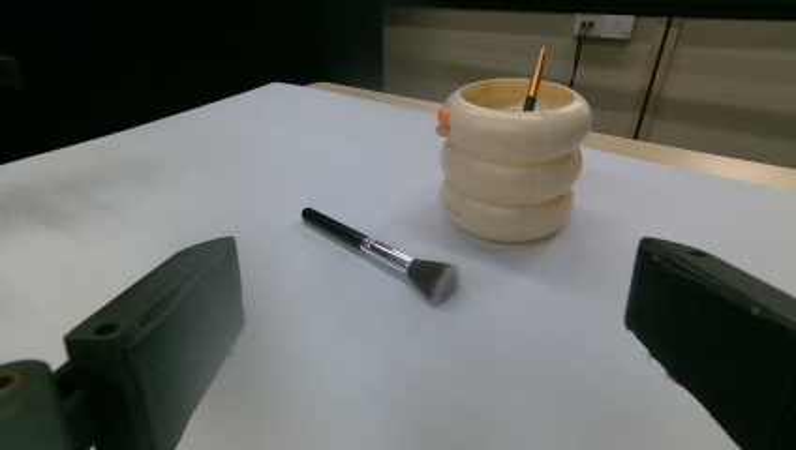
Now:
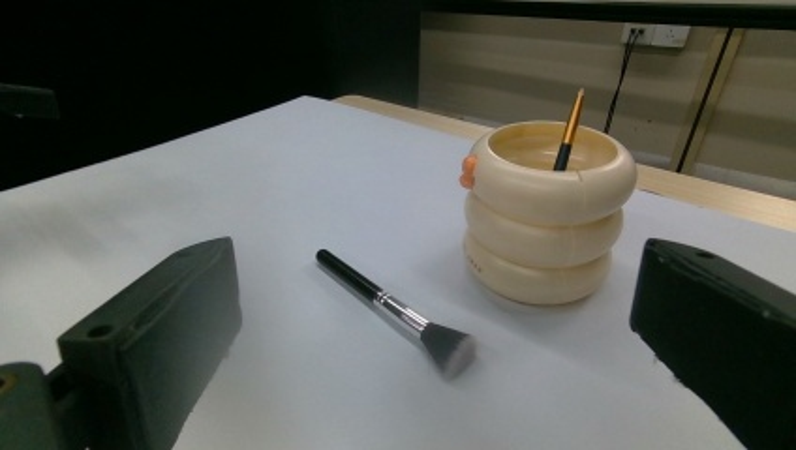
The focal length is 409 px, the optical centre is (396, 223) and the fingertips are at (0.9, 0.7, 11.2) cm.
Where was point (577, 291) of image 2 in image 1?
[545, 227]
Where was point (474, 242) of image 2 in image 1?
[450, 189]
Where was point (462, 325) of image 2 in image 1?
[445, 260]
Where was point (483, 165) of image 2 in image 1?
[457, 113]
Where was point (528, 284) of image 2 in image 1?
[502, 222]
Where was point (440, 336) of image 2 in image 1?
[425, 269]
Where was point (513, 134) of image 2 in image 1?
[481, 91]
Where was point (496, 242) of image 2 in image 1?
[471, 185]
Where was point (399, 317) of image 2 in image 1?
[386, 258]
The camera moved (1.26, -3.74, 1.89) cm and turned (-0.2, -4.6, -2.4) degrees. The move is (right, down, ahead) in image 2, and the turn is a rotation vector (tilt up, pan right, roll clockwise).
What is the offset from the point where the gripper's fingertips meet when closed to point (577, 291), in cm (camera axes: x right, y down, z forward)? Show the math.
Same point in image 1: (545, 227)
Lens distortion: small
Corrected for the turn = (545, 227) rotated by (0.2, 4.6, 2.4) degrees = (583, 233)
Shift in y = 233 - 291 = -58 px
Pixels from centre = 233 - 223 = 10 px
Depth = (focal length * move down - pixels from centre * move ahead) / shift = (409 * (-3.74) - 10 * 1.89) / (-58) = (-1529.66 - 18.9) / (-58) = -1548.56 / (-58) = 26.7 cm
Right of the camera = (x - centre x) * depth / focal length = (577 - 396) * 26.7 / 409 = 11.8 cm
Down from the camera = (y - centre y) * depth / focal length = (291 - 223) * 26.7 / 409 = 4.4 cm
Offset = (right, down, depth) - fingertips = (11.8, 4.4, 26.7) - (0.9, 0.7, 11.2) = (10.9, 3.7, 15.5) cm
If I closed now, would that point be between the fingertips? no
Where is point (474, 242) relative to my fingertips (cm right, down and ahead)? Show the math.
Same point in image 1: (450, 189)
Lens distortion: small
Corrected for the turn = (450, 189) rotated by (0.2, 4.6, 2.4) degrees = (485, 190)
Shift in y = 190 - 242 = -52 px
Pixels from centre = 190 - 223 = -33 px
Depth = (focal length * move down - pixels from centre * move ahead) / shift = (409 * (-3.74) - (-33) * 1.89) / (-52) = (-1529.66 - (-62.37)) / (-52) = -1467.29 / (-52) = 28.2 cm
Right of the camera = (x - centre x) * depth / focal length = (474 - 396) * 28.2 / 409 = 5.4 cm
Down from the camera = (y - centre y) * depth / focal length = (242 - 223) * 28.2 / 409 = 1.3 cm
Offset = (right, down, depth) - fingertips = (5.4, 1.3, 28.2) - (0.9, 0.7, 11.2) = (4.5, 0.6, 17.0) cm
If I closed now, would that point be between the fingertips? no
